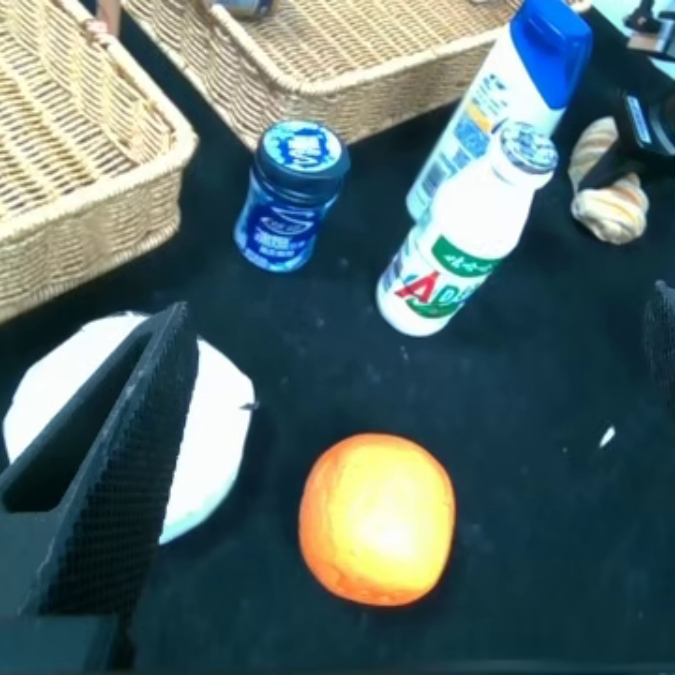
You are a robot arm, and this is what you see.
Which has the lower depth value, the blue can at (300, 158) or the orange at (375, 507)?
the orange
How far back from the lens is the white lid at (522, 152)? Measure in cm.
28.0 centimeters
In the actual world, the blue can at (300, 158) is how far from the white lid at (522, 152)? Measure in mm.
113 millimeters
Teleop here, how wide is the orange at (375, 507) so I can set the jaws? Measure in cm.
6.7 centimeters
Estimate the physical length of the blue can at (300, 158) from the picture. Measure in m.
0.092 meters
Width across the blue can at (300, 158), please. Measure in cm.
4.4 centimeters
